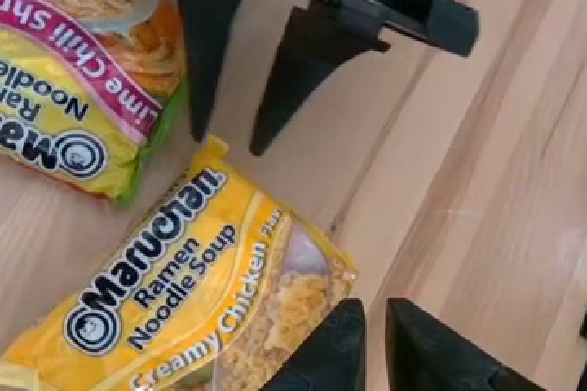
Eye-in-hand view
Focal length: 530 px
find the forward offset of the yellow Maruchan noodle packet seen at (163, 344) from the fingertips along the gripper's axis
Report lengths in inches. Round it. Approx. 4 inches.
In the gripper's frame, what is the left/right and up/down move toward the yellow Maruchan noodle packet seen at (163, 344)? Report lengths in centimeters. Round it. Shift 8 centimeters to the left and 7 centimeters down.
